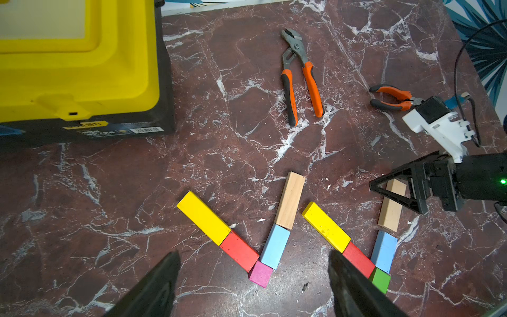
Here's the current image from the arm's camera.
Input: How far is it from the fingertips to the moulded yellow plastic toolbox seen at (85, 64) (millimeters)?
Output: about 180 millimeters
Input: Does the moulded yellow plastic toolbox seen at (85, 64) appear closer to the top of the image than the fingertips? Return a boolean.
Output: true
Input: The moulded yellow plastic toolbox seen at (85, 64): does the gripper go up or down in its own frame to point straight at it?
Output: up
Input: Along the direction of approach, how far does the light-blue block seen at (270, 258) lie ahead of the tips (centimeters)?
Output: about 12.7 centimeters
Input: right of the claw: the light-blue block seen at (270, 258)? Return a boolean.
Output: true
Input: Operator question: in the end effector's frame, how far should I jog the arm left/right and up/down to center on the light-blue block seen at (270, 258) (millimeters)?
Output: 28 millimeters right / 179 millimeters down
